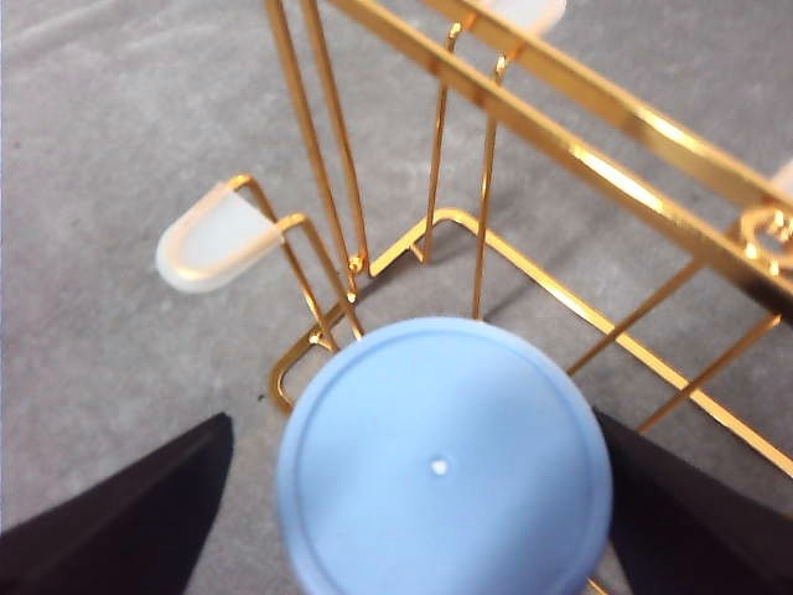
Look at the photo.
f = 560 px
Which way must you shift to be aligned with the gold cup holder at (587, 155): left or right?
My answer: right.
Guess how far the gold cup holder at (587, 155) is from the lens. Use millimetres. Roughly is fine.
I'd say 87 mm.
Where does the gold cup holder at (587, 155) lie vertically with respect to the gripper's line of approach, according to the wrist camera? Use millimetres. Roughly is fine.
Jog 61 mm up.
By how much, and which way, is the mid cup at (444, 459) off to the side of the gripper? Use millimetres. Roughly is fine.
Something like 5 mm right.
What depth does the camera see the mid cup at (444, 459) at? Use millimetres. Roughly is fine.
The mid cup at (444, 459) sits about 94 mm away.
